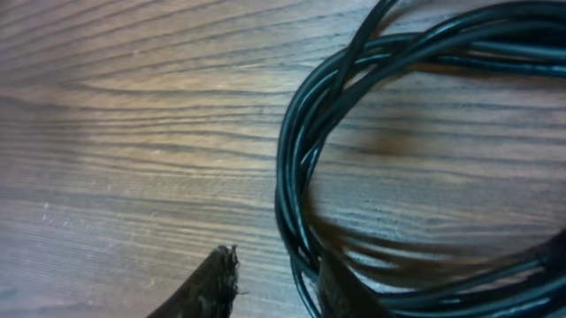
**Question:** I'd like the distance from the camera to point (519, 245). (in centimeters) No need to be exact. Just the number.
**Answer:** 12

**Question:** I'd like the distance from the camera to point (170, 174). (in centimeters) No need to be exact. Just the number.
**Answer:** 17

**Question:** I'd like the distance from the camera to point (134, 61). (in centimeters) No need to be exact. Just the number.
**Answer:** 16

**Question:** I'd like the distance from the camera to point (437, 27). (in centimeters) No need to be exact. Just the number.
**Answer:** 11

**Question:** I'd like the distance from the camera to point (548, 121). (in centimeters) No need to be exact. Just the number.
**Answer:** 11

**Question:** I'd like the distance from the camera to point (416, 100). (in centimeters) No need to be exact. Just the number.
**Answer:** 12

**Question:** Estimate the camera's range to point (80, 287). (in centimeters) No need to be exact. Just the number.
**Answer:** 22

